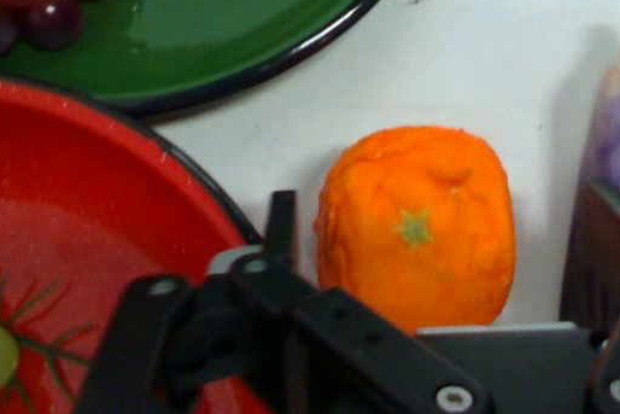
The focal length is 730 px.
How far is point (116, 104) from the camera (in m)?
0.241
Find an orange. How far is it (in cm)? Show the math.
Pixel: (416, 200)
Endpoints: (315, 234), (514, 224)
Apparent span = √((514 − 315)² + (234 − 224)²) = 199 px
Actual span ≈ 5.8 cm
Distance from the camera = focal length × actual span / apparent span = 730 × 5.8 / 199 = 21.3 cm
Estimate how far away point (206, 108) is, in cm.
26.5
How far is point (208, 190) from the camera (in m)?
0.206
